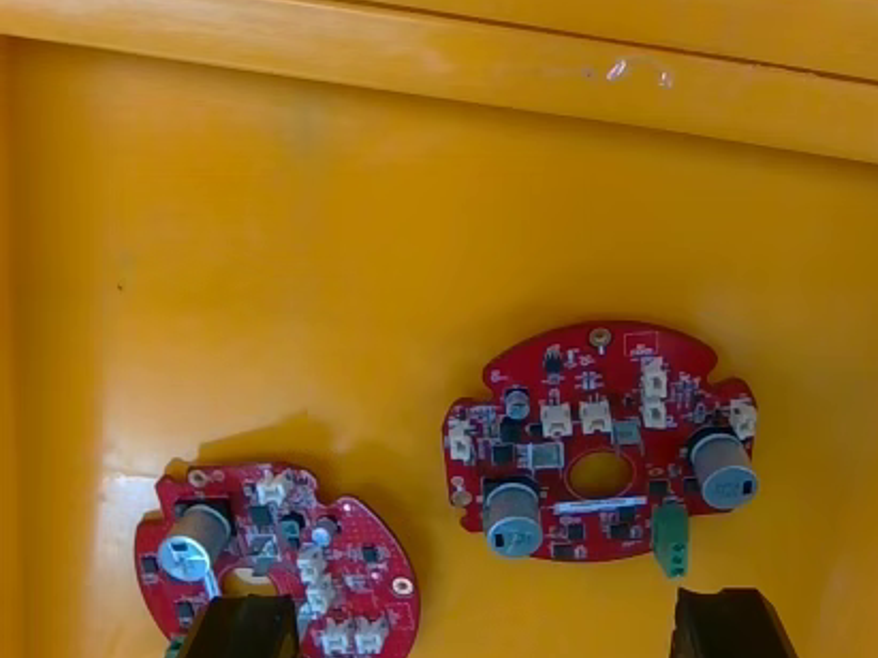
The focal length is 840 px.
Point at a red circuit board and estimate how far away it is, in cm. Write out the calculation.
Location: (577, 394)
Opposite edges: (443, 441), (753, 441)
Apparent size = 753 - 443 = 310 px
True size ~ 9.2 cm
Distance from the camera = focal length * true size / apparent size = 840 * 9.2 / 310 = 24.9 cm
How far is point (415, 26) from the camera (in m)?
0.156
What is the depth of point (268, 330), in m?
0.245
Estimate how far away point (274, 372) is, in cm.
24.9
